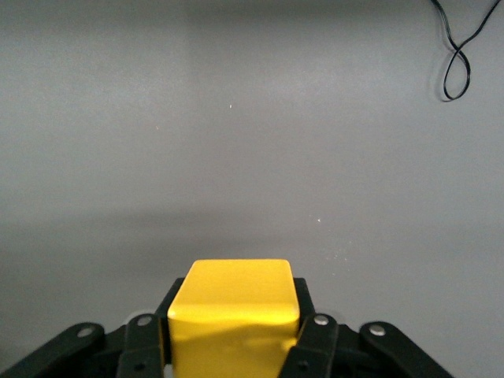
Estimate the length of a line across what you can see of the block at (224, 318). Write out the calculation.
Real span: about 4.9 cm
Edge pixels: (168, 318), (299, 318)
Apparent span = 299 - 168 = 131 px
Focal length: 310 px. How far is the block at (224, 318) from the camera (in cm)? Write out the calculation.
Distance = focal length * real span / apparent span = 310 * 4.9 / 131 = 11.6 cm
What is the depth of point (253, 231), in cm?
51.5
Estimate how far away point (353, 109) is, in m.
0.471
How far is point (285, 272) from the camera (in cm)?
14.3
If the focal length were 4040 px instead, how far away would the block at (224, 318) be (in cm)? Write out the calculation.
Distance = focal length * real span / apparent span = 4040 * 4.9 / 131 = 151.1 cm
